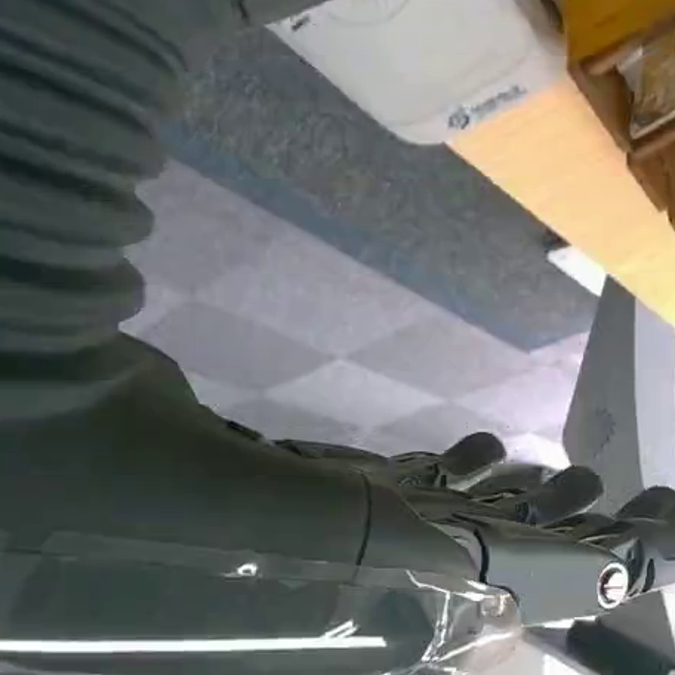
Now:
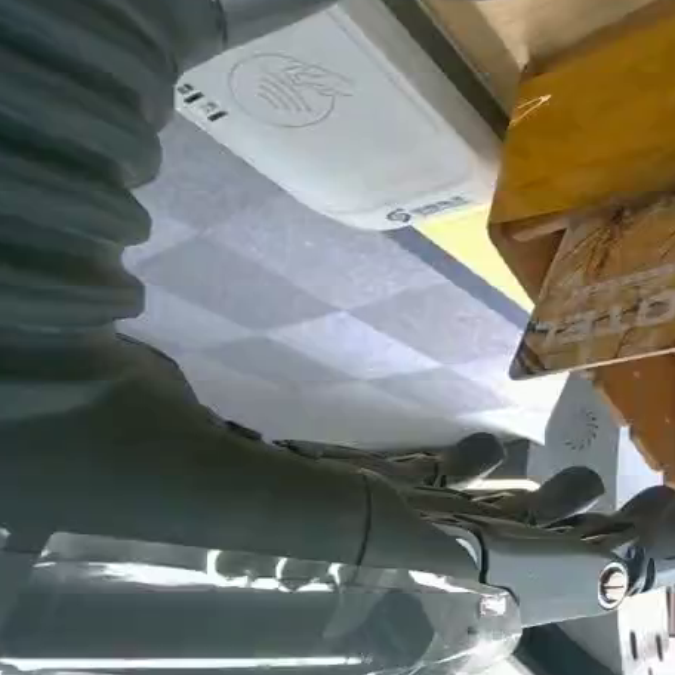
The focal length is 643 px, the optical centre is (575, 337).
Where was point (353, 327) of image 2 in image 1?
[351, 376]
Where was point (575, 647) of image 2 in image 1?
[626, 643]
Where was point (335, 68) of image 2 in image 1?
out of view
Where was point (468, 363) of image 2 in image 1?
[472, 393]
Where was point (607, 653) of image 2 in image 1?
[661, 643]
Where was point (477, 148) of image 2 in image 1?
[534, 23]
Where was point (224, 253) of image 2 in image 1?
[217, 315]
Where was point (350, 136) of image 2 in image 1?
[421, 27]
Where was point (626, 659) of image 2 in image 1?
out of view
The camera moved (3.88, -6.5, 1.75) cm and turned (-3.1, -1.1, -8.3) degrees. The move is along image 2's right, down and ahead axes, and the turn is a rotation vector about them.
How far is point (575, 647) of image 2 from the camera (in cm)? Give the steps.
Same point in image 1: (626, 643)
Lens distortion: small
Without the rotation = (626, 643) rotated by (3.1, 1.1, 8.3) degrees = (596, 607)
Disparity in y = 607 - 647 = -40 px
Pixels from centre = 607 - 337 = 270 px
Depth = (focal length × move down - pixels from centre × move ahead) / disparity = (643 × (-6.5) - 270 × 1.75) / (-40) = (-4179.5 - 472.5) / (-40) = -4652 / (-40) = 116.3 cm
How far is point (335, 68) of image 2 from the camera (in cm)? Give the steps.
Same point in image 1: out of view, so can't triangulate
Depth ≈ 18.0 cm
